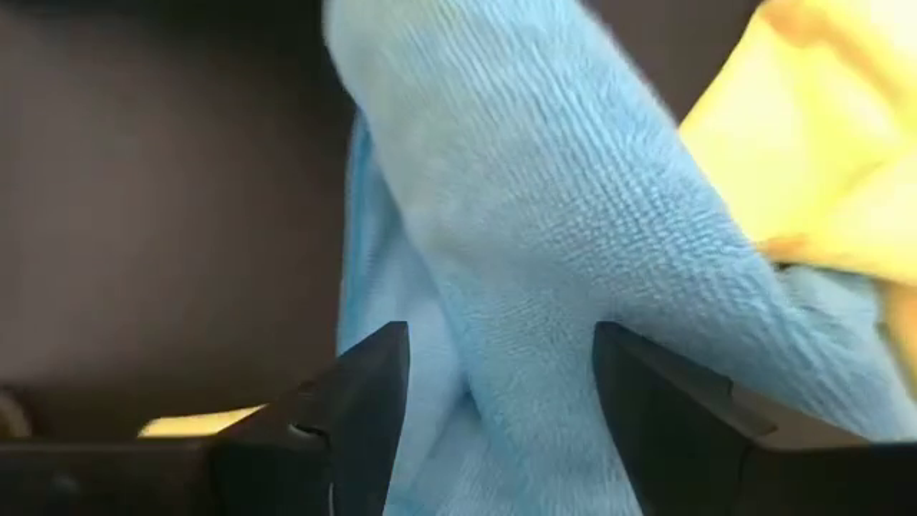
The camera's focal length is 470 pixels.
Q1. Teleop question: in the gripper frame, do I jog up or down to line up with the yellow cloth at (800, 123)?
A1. up

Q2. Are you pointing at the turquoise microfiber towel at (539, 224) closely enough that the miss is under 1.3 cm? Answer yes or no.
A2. no

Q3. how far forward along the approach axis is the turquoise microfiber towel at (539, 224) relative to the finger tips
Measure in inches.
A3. about 0.4 in

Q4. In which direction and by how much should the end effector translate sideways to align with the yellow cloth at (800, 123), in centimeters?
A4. right: 10.7 cm

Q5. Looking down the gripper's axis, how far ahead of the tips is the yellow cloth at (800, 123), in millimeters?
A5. about 71 mm

